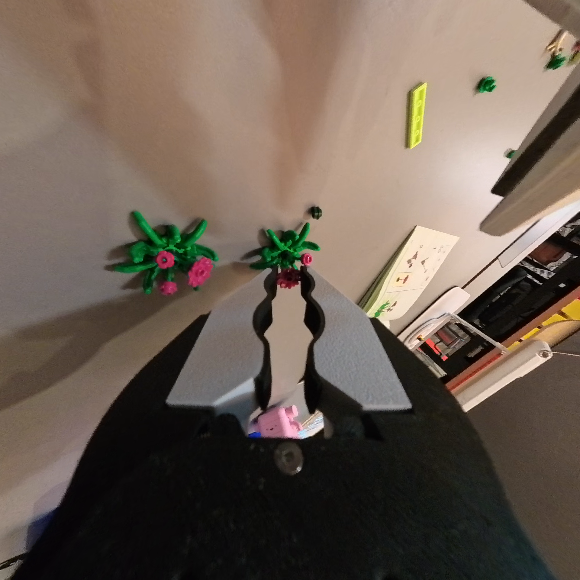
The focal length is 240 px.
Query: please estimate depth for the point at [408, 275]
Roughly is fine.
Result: 27 cm.
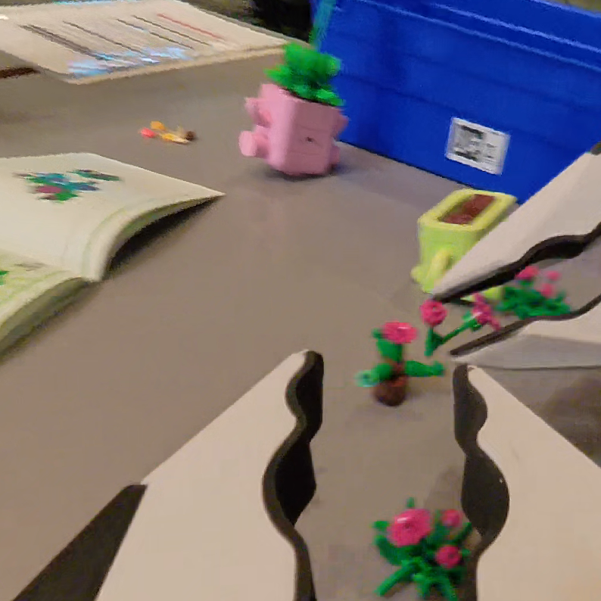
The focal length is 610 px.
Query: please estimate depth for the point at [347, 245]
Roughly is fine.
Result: 40 cm.
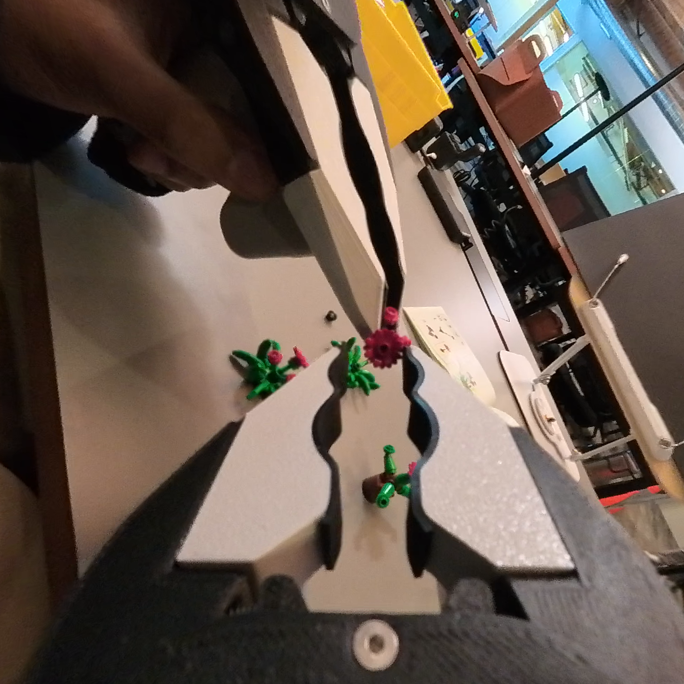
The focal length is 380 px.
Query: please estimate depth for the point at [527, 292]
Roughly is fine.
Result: 359 cm.
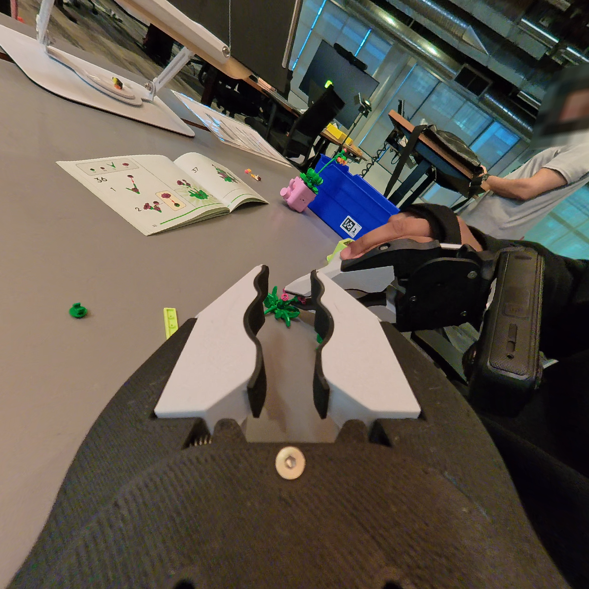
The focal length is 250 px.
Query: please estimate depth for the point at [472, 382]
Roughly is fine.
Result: 14 cm.
